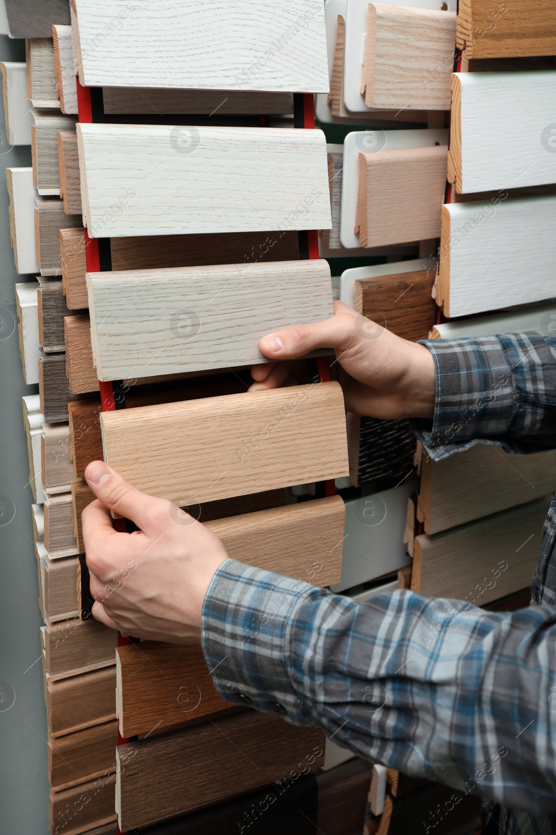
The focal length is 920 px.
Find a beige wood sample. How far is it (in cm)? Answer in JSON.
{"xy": [202, 180], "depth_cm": 74.9}
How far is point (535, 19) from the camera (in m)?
0.90
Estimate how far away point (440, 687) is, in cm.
65.7
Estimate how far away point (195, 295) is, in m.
0.76
